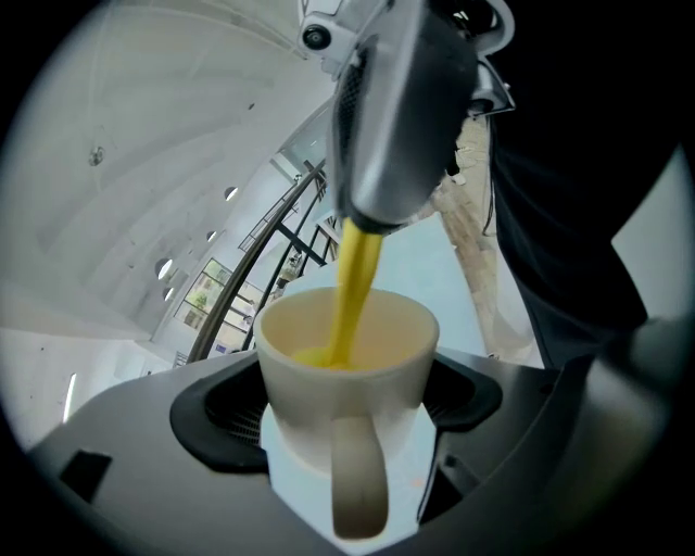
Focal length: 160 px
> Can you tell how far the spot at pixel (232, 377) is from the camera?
Around 7.7 cm.
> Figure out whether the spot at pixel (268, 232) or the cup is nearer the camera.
The cup.
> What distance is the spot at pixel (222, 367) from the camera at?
Around 8.1 cm.
